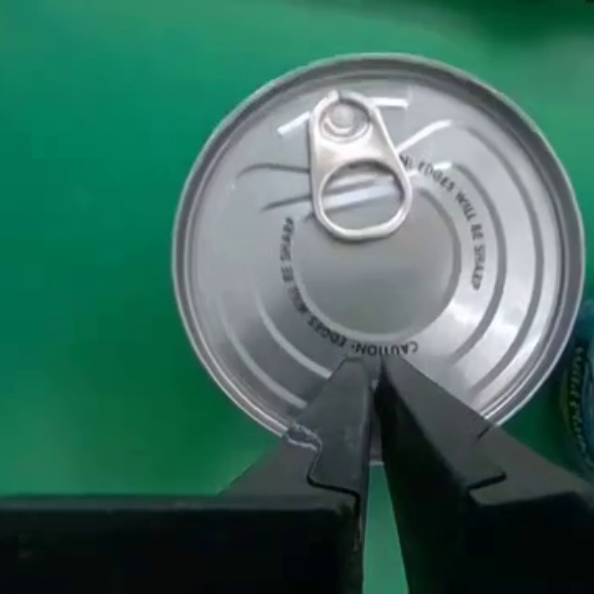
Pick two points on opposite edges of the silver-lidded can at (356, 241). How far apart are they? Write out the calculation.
Physical size ≈ 8.7 cm
Endpoints: (174, 250), (581, 231)
Size in pixels = √((581 - 174)² + (250 - 231)²) = 407 px
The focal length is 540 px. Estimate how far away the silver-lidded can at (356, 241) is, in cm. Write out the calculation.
Distance = focal length · physical size / size in pixels = 540 · 8.7 / 407 = 11.5 cm
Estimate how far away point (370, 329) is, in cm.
11.2
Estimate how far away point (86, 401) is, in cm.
14.3
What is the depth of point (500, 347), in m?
0.11
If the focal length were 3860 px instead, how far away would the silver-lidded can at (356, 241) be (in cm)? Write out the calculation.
Distance = focal length · physical size / size in pixels = 3860 · 8.7 / 407 = 82.5 cm
